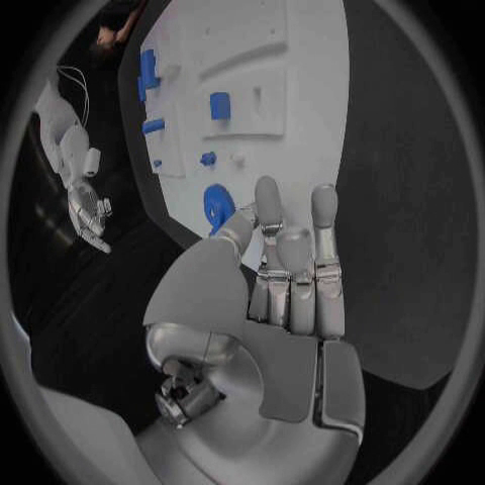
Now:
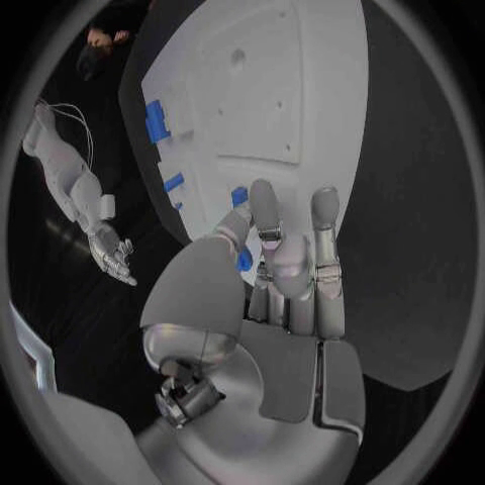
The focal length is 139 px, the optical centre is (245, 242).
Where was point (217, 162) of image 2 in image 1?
[201, 89]
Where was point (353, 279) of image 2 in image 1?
[368, 220]
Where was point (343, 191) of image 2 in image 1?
[341, 77]
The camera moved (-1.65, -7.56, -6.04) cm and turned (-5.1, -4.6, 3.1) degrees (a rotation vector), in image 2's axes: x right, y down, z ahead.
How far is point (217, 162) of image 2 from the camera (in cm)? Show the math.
Match in image 1: (201, 89)
Lens distortion: too large to triangulate
Depth ≈ 18.2 cm
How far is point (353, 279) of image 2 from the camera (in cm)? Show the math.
Match in image 1: (368, 220)
Lens distortion: too large to triangulate
Depth ≈ 15.7 cm
